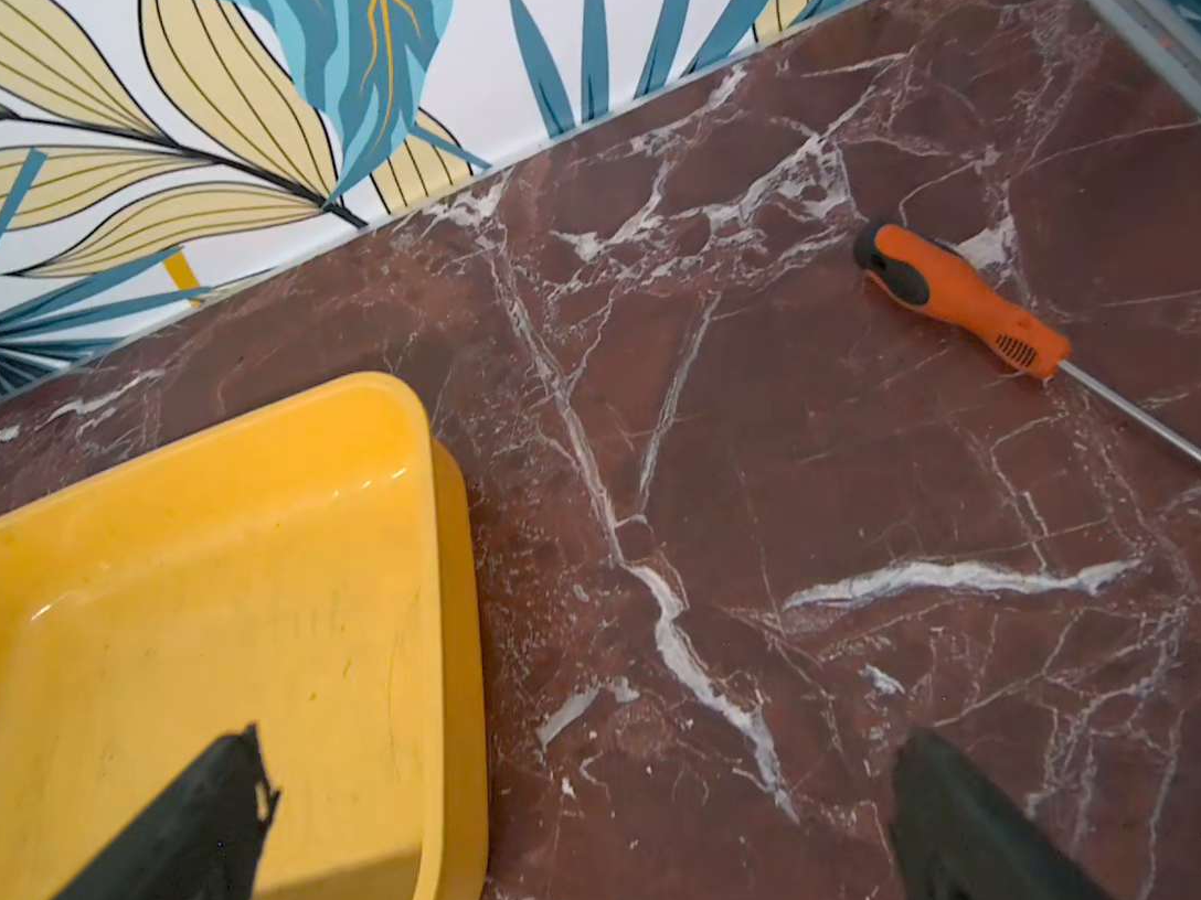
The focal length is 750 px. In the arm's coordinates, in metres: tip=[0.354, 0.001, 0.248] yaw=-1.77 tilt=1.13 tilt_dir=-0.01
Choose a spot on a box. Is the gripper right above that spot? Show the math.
Box: pixel (171, 671)
Spot straight below the gripper: (813, 873)
Offset right in the image ≈ -0.336 m
Offset up in the image ≈ 0.091 m
Image right, in the arm's axes = (cos(yaw), sin(yaw)) = (cos(-1.77), sin(-1.77)) = (-0.198, -0.980)
Image up, in the arm's axes = (-sin(yaw), cos(yaw)) = (0.980, -0.198)
Move = offset right · image right + offset up · image up = -0.336 · (-0.198, -0.980) + 0.091 · (0.980, -0.198) = (0.156, 0.311) m
New position = tip + move = (0.354, 0.001) + (0.156, 0.311) = (0.510, 0.312) m
Distance to move = √(0.156² + 0.311²) = 0.348 m
Lined up (within 0.02 m)? 0.348 ≥ 0.02, so no
